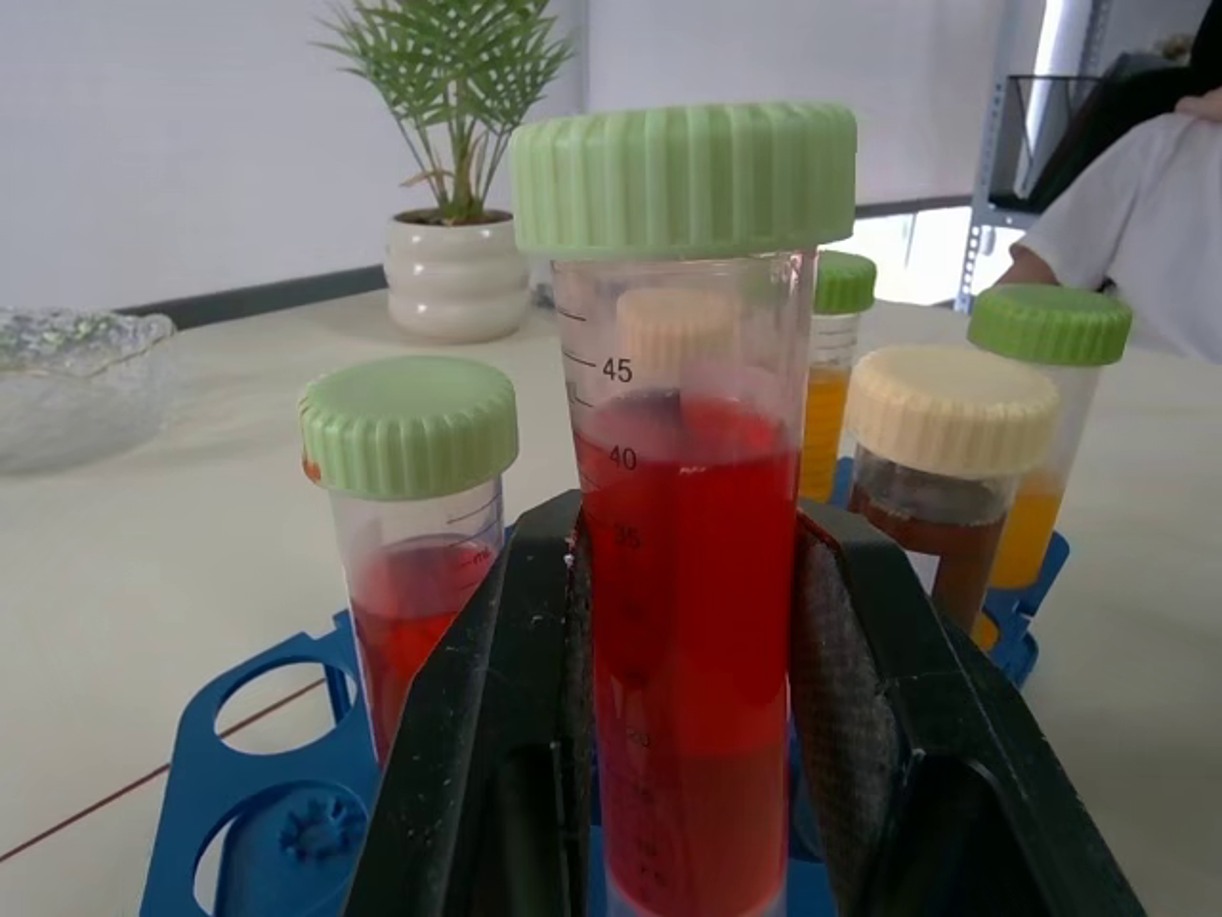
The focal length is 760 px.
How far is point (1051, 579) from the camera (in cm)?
19.9
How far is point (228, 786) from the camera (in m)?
0.136
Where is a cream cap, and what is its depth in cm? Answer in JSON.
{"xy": [957, 411], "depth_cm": 12.4}
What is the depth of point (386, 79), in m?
0.460
